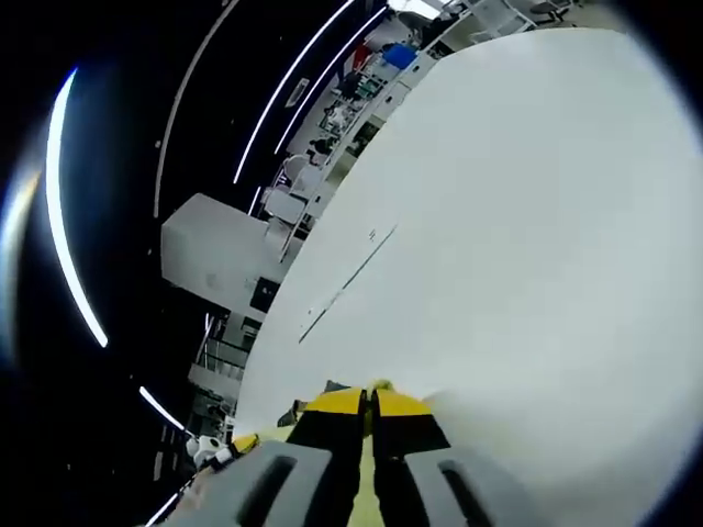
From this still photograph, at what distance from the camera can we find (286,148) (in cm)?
516.9

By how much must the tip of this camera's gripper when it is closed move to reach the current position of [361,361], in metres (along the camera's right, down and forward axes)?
(-0.013, 0.022, 0.082)

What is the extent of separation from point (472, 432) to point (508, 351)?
0.044 metres

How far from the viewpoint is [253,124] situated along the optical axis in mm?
3613

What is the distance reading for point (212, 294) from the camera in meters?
2.764

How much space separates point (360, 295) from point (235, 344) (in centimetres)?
569.2

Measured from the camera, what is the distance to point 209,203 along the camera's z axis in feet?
9.030

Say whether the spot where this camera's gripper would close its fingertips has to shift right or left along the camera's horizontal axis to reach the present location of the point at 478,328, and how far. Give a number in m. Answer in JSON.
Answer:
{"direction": "right", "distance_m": 0.053}

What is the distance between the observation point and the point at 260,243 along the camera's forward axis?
2868 millimetres

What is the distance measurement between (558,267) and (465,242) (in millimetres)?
77

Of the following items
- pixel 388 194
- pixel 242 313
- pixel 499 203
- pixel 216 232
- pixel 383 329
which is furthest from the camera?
pixel 242 313

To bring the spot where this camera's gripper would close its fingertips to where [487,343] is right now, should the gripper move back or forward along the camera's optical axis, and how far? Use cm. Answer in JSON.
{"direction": "back", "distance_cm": 1.9}

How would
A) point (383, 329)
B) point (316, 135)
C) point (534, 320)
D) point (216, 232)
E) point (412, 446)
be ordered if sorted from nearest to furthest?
point (412, 446)
point (534, 320)
point (383, 329)
point (216, 232)
point (316, 135)

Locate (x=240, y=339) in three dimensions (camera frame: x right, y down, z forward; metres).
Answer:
(-2.934, 1.419, 4.797)

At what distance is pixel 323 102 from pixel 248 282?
4.887m

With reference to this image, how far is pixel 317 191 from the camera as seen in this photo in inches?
79.87

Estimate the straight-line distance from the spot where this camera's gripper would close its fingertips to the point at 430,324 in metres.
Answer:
0.050

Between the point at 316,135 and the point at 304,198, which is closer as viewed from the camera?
the point at 304,198

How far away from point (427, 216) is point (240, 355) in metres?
5.950

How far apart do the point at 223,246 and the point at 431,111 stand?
287.1cm

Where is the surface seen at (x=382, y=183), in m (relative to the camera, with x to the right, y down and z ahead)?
(0.033, -0.168, 0.380)

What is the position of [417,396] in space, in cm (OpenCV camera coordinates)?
(3.5, 7.5, 13.2)

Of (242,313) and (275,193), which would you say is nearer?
(275,193)

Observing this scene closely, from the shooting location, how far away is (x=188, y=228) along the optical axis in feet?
7.715

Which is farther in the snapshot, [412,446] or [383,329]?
[383,329]

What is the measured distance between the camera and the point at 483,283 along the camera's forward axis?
12.6 centimetres

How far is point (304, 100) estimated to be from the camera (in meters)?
4.411
